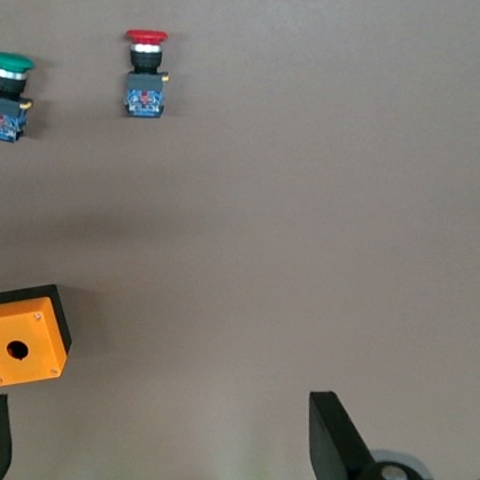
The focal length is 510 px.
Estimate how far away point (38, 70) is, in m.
0.49
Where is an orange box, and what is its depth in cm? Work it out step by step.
Pixel: (23, 333)
Opposite edges: (14, 291), (31, 381)
Size in pixels = √((31 − 14)² + (381 − 291)²) = 92 px
True size ≈ 9.7 cm
Depth = focal length × true size ÷ size in pixels = 510 × 9.7 ÷ 92 = 53.8 cm
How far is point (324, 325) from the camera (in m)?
0.59
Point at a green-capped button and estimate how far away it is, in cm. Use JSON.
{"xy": [11, 62], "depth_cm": 46.1}
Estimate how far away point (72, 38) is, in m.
0.48
